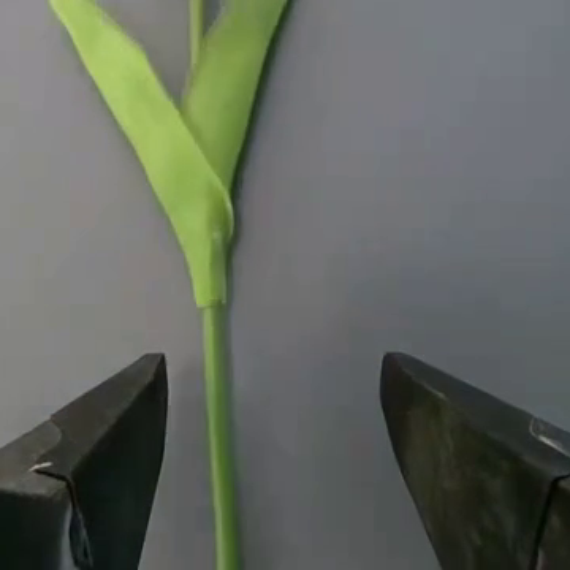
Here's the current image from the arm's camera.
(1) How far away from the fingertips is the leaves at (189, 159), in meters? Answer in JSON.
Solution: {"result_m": 0.059}
